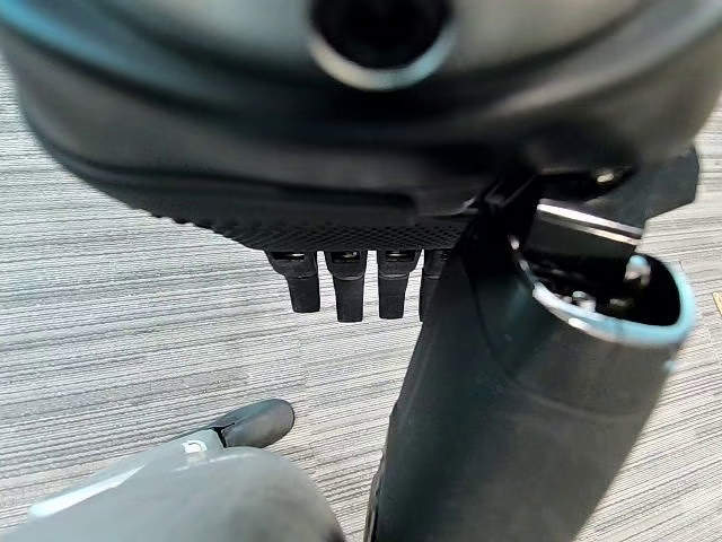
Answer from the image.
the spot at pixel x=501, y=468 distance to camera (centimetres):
6.7
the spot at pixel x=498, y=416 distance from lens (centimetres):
6.3
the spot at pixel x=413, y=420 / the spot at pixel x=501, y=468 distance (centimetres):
2.1
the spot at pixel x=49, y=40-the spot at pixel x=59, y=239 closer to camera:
spot at pixel x=49, y=40
